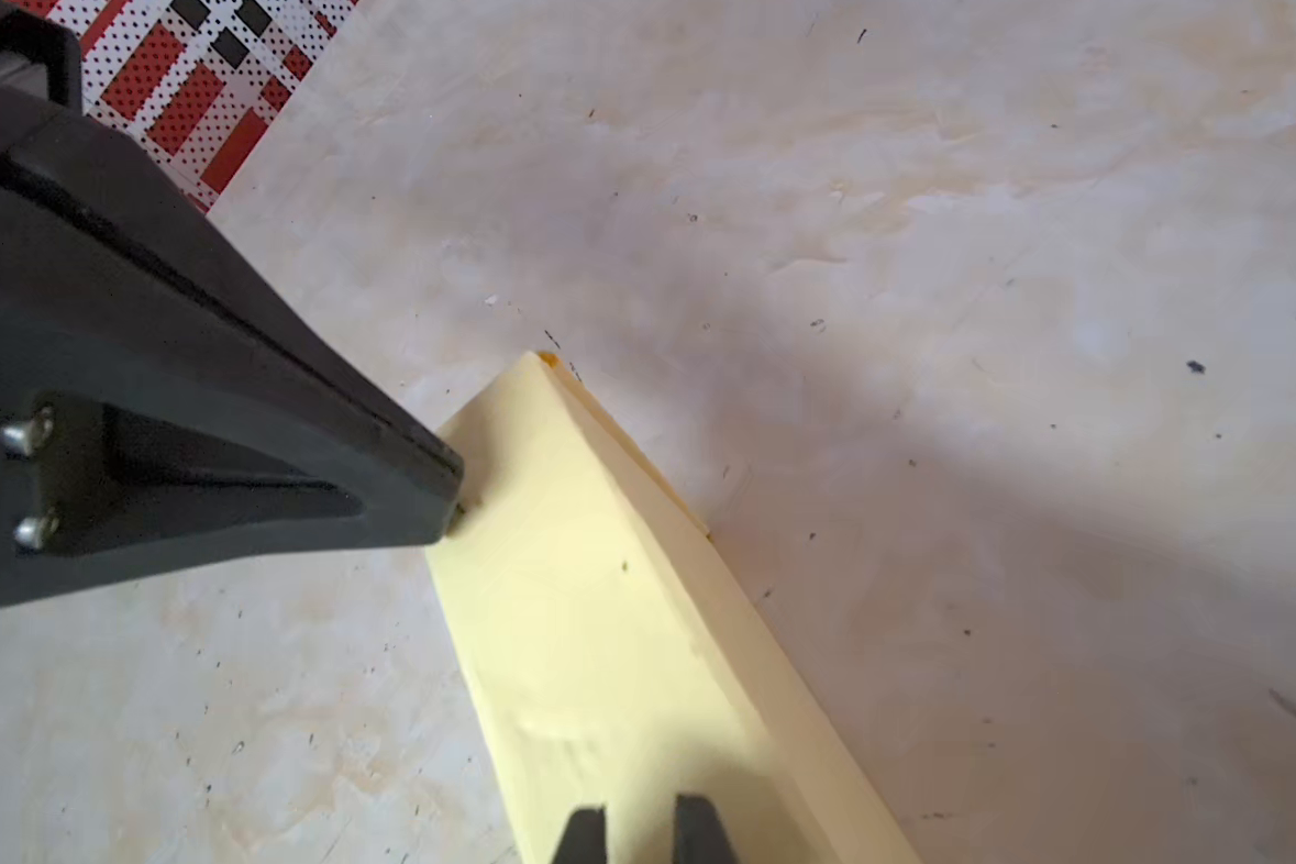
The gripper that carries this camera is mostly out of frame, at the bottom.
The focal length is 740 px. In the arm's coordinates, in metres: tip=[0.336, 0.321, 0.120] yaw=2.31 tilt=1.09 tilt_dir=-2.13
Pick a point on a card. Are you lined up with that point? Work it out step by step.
Card: pixel (593, 612)
Going straight down, the gripper lands at: (648, 859)
Offset right in the picture: about -0.009 m
Offset up in the picture: about 0.034 m
Picture right, in the arm's axes = (cos(yaw), sin(yaw)) = (cos(2.31), sin(2.31)) = (-0.674, 0.739)
Picture up, in the arm's axes = (-sin(yaw), cos(yaw)) = (-0.739, -0.674)
Move = offset right * picture right + offset up * picture up = -0.009 * (-0.674, 0.739) + 0.034 * (-0.739, -0.674) = (-0.019, -0.030) m
New position = tip + move = (0.336, 0.321) + (-0.019, -0.030) = (0.317, 0.291) m
Length of the move = sqrt((-0.019)^2 + (-0.030)^2) = 0.036 m
Lined up (within 0.02 m)? 0.036 >= 0.02, so no
